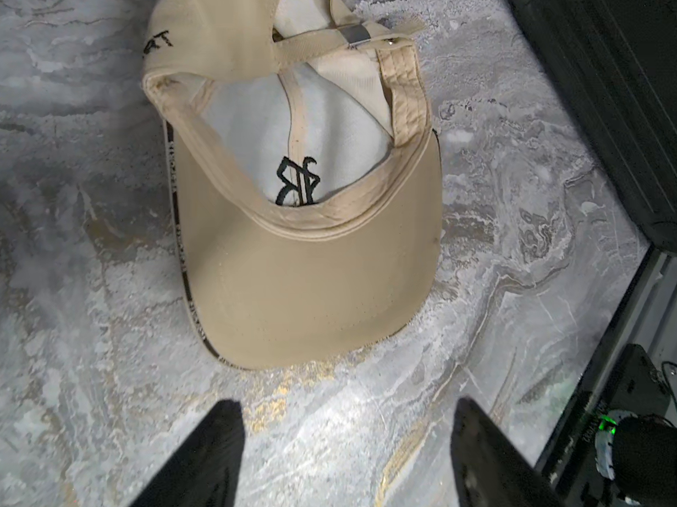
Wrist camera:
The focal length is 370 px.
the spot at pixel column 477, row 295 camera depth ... 31.8 centimetres.
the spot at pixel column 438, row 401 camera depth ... 29.3 centimetres.
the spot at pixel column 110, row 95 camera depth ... 22.1 centimetres.
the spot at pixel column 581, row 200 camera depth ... 39.0 centimetres.
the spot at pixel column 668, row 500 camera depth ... 29.2 centimetres.
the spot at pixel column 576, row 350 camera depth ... 35.9 centimetres.
